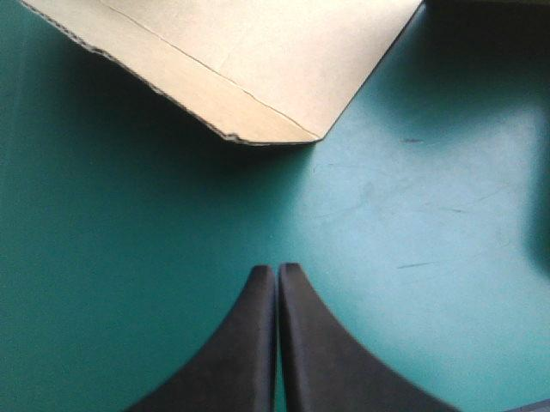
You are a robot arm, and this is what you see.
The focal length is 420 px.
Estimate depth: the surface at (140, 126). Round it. around 24 cm
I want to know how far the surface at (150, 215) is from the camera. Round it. around 22 cm
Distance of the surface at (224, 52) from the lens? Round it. around 24 cm
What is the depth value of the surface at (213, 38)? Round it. around 24 cm
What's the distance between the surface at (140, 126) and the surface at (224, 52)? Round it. around 6 cm
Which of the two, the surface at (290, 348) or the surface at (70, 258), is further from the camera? the surface at (70, 258)
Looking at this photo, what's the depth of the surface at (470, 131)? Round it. around 21 cm
